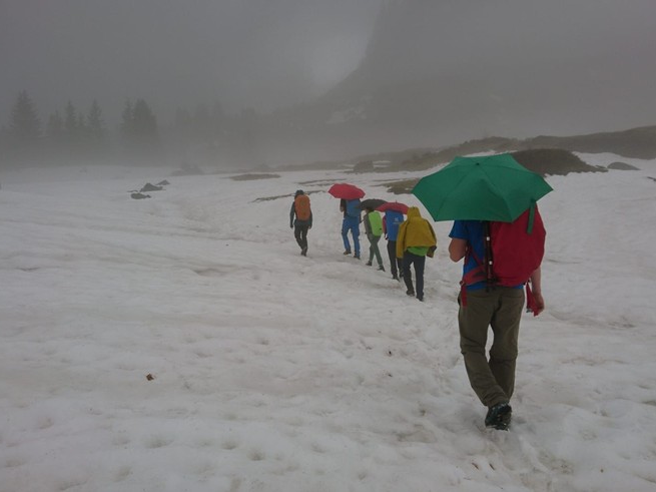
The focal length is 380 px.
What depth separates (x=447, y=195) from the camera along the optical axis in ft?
12.6

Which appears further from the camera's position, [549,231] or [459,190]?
[549,231]

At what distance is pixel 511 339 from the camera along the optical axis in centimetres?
424

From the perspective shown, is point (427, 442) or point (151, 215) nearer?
point (427, 442)

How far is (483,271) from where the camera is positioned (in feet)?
13.1

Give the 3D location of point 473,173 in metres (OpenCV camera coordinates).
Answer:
(1.48, -0.74, 3.83)

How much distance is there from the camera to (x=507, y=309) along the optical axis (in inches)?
160

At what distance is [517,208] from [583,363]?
423 centimetres

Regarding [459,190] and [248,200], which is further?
[248,200]

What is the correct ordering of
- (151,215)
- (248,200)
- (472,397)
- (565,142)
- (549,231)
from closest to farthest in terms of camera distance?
(472,397) → (549,231) → (151,215) → (248,200) → (565,142)

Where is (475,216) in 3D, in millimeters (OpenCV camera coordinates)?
(1403, -278, 3574)

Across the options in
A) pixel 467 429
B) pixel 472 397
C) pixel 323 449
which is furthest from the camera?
pixel 472 397

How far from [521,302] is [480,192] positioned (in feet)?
4.57

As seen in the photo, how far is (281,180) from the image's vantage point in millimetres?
46776

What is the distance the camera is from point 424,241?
9514mm

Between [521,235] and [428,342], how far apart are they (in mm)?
4014

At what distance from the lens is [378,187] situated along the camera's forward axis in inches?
1233

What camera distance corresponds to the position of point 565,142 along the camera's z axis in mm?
52808

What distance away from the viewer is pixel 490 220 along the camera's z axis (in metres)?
3.78

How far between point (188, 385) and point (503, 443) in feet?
12.2

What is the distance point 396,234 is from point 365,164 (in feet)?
186

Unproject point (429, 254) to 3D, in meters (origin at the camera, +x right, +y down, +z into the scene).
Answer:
(2.56, 0.20, 9.54)

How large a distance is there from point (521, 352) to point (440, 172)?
4.36m
